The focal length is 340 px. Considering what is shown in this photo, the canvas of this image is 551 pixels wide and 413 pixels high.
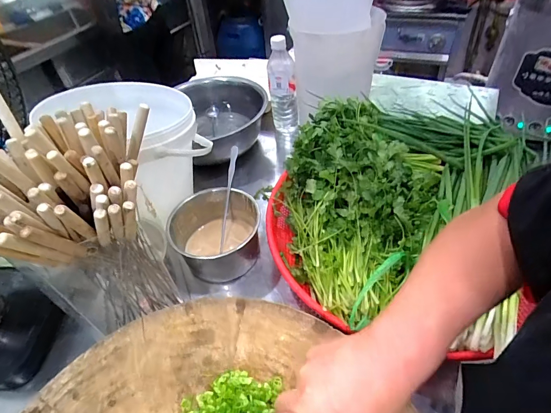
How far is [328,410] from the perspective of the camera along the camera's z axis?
0.238m

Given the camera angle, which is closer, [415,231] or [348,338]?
[348,338]

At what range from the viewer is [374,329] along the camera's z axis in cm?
27.4

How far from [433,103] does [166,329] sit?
0.791 meters

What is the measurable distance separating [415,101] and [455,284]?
71.5 centimetres

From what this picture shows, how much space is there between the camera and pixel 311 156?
647mm

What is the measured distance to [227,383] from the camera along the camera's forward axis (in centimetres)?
36.3

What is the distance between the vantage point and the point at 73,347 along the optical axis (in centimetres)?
53.7

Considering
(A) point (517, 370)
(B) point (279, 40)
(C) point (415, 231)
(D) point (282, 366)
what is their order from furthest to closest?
(B) point (279, 40) > (C) point (415, 231) > (D) point (282, 366) > (A) point (517, 370)

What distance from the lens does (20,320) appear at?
543mm

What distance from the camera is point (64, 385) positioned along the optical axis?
0.382m

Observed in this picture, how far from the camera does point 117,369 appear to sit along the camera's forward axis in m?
0.392

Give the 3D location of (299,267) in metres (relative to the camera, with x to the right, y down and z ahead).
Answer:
(0.040, 0.101, 0.567)

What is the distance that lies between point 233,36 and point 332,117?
152.2cm

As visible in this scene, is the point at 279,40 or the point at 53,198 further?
the point at 279,40

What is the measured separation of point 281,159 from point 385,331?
1.998 ft

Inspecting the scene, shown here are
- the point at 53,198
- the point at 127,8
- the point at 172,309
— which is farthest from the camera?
the point at 127,8

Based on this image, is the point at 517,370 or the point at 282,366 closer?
the point at 517,370

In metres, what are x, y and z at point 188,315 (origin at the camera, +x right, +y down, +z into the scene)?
(-0.110, 0.137, 0.431)

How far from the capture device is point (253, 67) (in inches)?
39.40

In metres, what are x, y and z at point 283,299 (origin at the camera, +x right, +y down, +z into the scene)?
(0.013, 0.149, 0.549)

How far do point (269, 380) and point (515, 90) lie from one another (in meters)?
1.560

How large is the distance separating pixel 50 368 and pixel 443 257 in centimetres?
57.2
